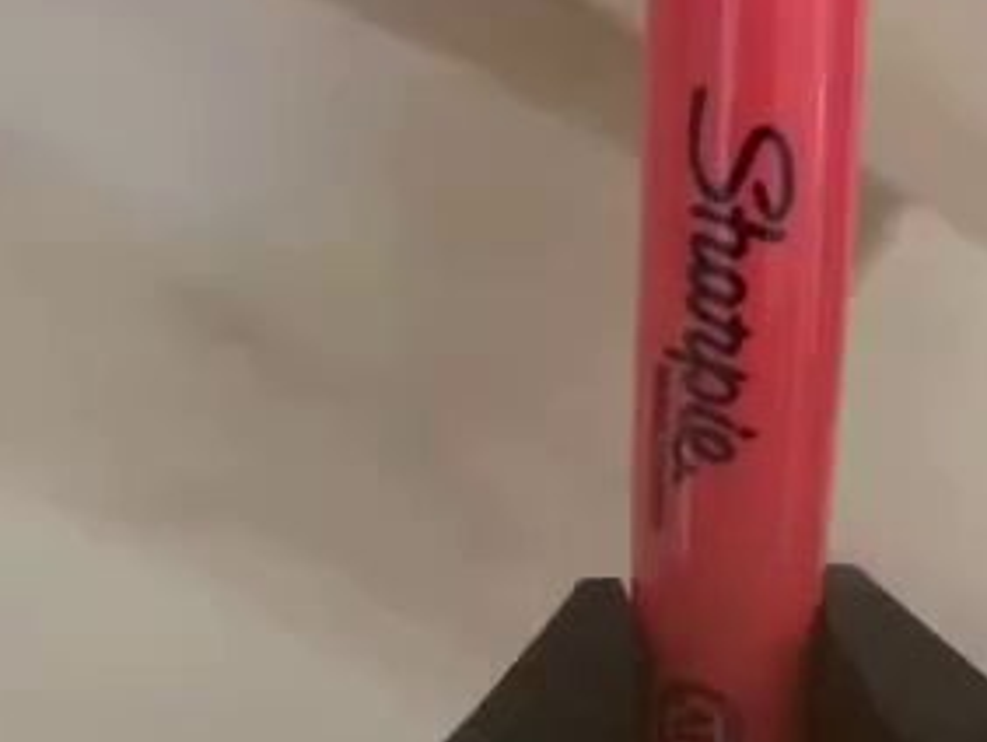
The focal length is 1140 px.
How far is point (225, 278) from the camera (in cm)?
14.3
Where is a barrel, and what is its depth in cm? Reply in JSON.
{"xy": [705, 712], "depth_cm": 9.5}
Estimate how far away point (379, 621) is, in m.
0.16
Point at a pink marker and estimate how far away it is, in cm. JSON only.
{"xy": [733, 285], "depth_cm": 8.7}
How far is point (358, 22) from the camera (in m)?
0.13
